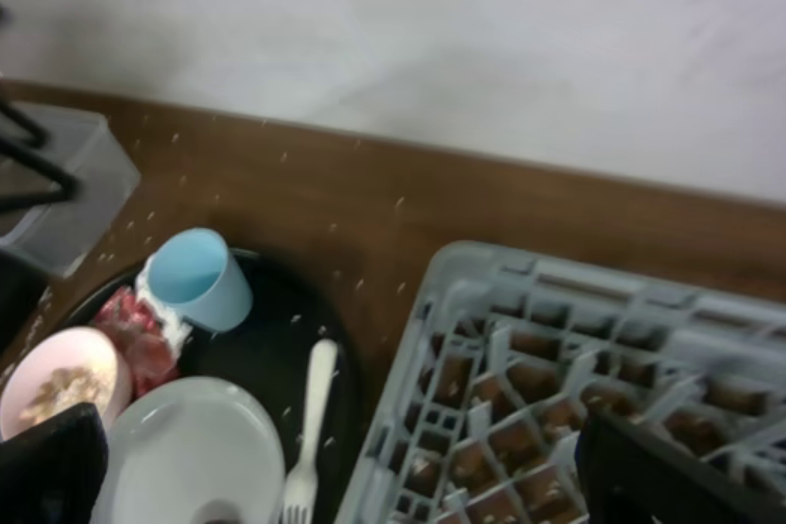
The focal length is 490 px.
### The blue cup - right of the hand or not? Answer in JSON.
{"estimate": false}

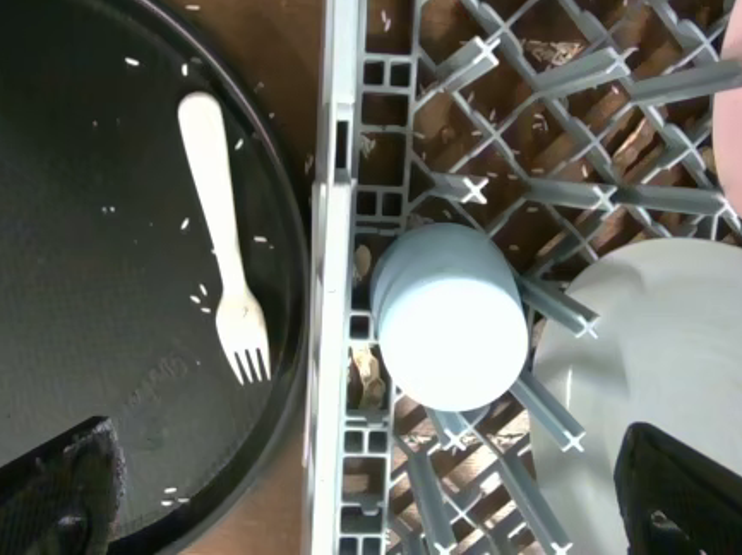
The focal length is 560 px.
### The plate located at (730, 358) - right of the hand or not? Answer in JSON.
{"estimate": true}

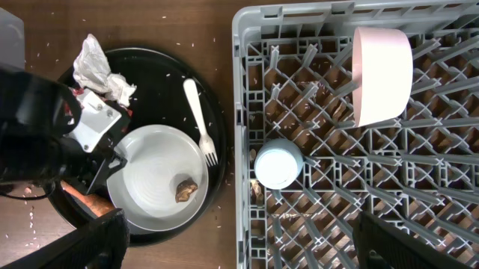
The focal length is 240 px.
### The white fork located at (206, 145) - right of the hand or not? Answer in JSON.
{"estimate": false}

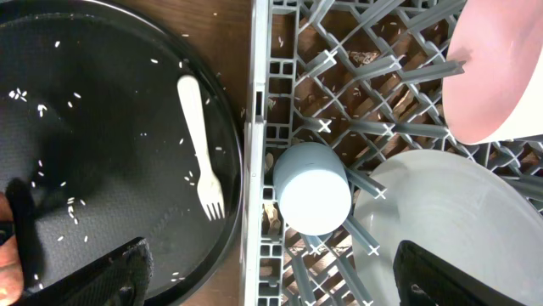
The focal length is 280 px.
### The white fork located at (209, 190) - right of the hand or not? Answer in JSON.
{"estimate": false}

